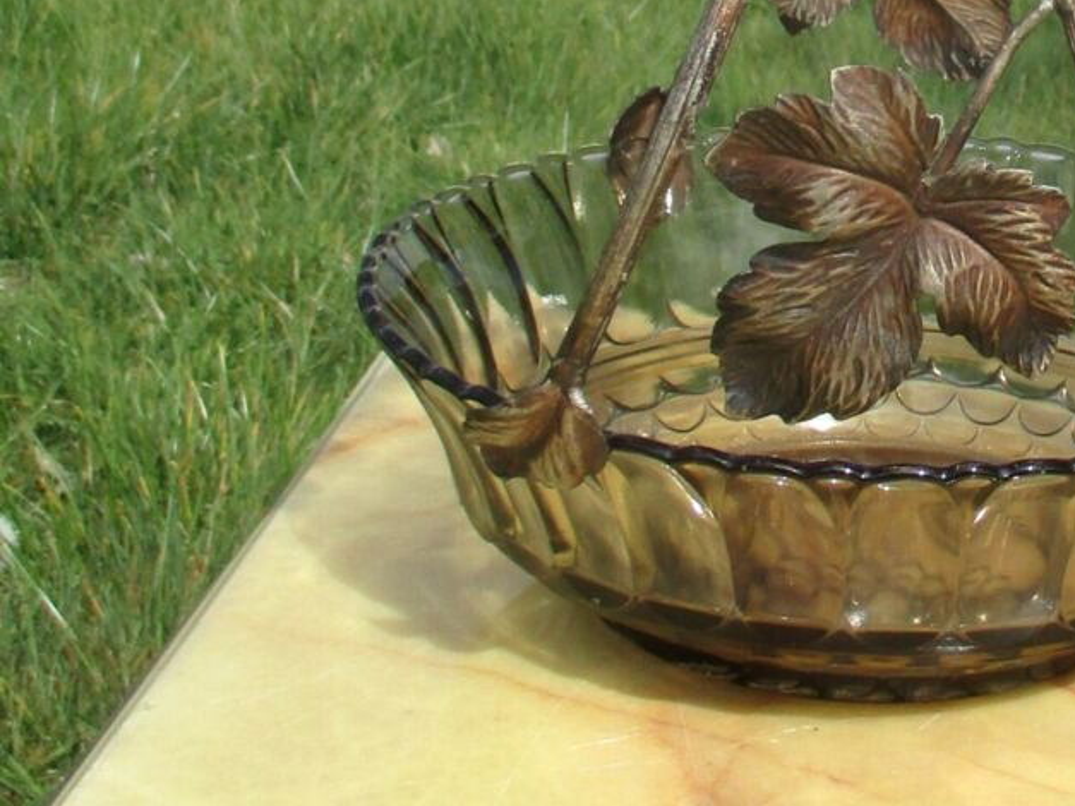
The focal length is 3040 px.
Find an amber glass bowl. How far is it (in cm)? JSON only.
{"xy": [890, 486], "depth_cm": 63.2}
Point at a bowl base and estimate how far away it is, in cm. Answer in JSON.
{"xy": [883, 674], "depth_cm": 66.8}
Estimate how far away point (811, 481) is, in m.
0.63
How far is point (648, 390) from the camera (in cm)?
82.6
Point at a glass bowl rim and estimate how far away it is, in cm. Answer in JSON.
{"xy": [854, 467], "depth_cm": 63.1}
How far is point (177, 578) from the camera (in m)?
0.94
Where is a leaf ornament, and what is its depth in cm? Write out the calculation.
Location: (876, 251)
Endpoints: (722, 288), (1068, 258)
Size in pixels = sqrt((1068 - 722)**2 + (288 - 258)**2) = 347 px
Actual size ~ 7.4 cm
Depth = focal length * actual size / size in pixels = 3040 * 7.4 / 347 = 64.8 cm
